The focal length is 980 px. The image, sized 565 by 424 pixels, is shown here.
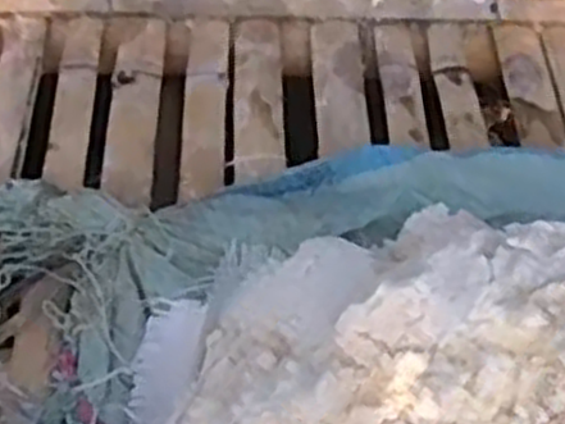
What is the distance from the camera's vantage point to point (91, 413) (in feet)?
2.400

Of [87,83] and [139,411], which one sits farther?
[87,83]

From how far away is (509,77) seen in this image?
1.031 m

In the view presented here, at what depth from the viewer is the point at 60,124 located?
94.0 cm

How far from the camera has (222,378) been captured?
2.288 ft

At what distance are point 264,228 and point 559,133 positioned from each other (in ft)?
1.115

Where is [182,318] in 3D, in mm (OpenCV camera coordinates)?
(-77, 81, 755)

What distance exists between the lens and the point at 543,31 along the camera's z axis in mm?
1070

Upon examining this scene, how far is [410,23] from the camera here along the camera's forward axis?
1.068 metres

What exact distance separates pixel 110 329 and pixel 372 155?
298 millimetres

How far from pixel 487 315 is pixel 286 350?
145mm

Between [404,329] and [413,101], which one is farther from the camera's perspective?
[413,101]

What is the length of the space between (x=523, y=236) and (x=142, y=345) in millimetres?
294

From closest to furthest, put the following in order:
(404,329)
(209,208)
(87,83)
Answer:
(404,329) < (209,208) < (87,83)

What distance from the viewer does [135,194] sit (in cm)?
88.1

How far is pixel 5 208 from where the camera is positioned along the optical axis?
840 millimetres

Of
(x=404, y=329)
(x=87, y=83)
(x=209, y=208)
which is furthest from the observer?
(x=87, y=83)

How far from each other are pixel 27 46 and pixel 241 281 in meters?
0.372

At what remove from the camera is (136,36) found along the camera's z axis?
1018 millimetres

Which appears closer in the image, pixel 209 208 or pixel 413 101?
pixel 209 208

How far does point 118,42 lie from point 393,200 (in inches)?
13.78

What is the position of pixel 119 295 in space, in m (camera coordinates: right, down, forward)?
(-0.129, 0.065, 0.776)

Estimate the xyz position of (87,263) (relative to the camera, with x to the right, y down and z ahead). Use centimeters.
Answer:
(-15.8, 4.1, 79.3)
